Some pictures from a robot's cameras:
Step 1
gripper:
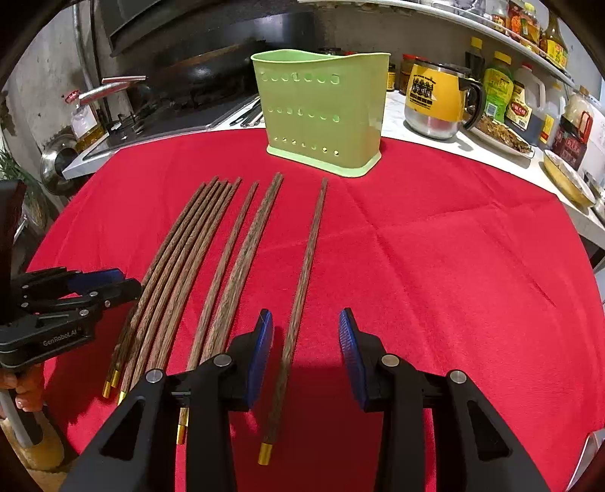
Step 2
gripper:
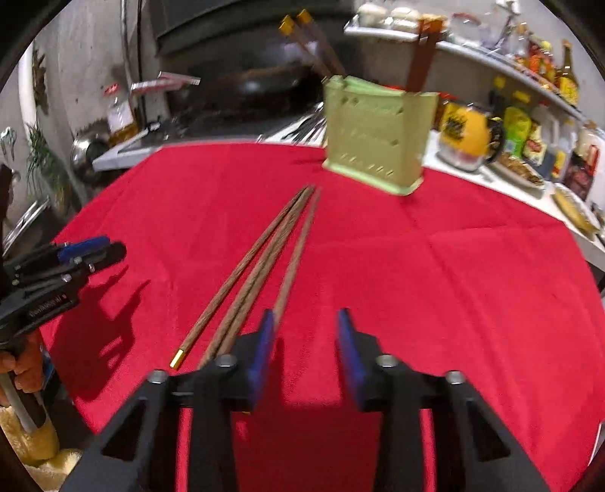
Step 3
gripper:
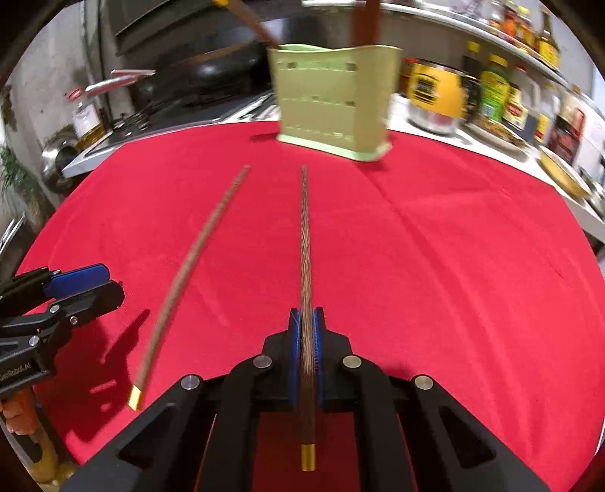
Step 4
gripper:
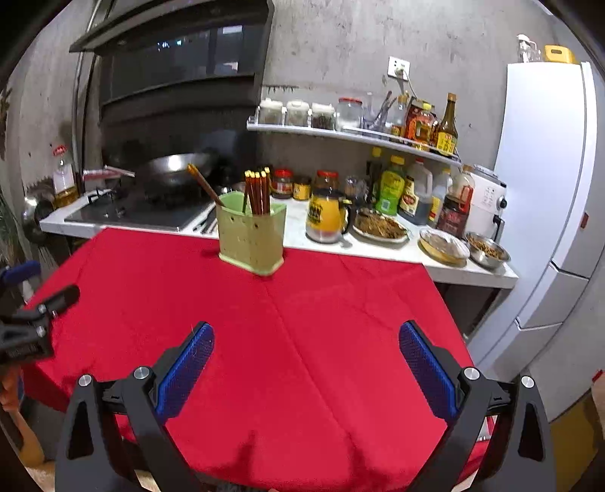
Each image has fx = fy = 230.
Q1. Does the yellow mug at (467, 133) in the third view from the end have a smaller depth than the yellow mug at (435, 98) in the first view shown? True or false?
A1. False

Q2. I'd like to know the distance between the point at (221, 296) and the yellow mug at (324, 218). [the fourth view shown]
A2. Roughly 31.2 cm

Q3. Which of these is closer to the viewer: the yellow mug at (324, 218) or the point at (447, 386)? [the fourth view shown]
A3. The point at (447, 386)

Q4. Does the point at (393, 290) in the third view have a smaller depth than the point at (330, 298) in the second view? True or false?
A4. True

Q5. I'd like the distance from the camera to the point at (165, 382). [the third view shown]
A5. Roughly 10.7 cm

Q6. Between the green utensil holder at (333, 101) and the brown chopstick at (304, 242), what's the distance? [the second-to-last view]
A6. Roughly 16.2 cm

